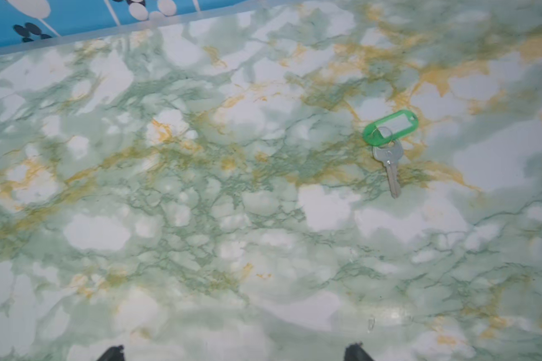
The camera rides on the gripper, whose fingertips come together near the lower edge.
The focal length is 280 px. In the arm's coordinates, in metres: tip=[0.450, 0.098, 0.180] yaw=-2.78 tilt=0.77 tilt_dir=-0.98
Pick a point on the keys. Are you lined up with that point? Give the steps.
Keys: at (390, 130)
Spot straight below the gripper: (269, 314)
Gap right in the picture ~ 0.115 m
Gap up in the picture ~ 0.150 m
Picture right, in the arm's axes = (cos(yaw), sin(yaw)) = (cos(-2.78), sin(-2.78)) = (-0.935, -0.354)
Picture up, in the arm's axes = (-sin(yaw), cos(yaw)) = (0.354, -0.935)
Move = gap right * picture right + gap up * picture up = 0.115 * (-0.935, -0.354) + 0.150 * (0.354, -0.935) = (-0.054, -0.181) m
Goal = tip + move = (0.450, 0.098) + (-0.054, -0.181) = (0.396, -0.083) m
Length of the move = sqrt((-0.054)**2 + (-0.181)**2) = 0.189 m
Lined up (within 0.02 m)? 0.189 >= 0.02, so no
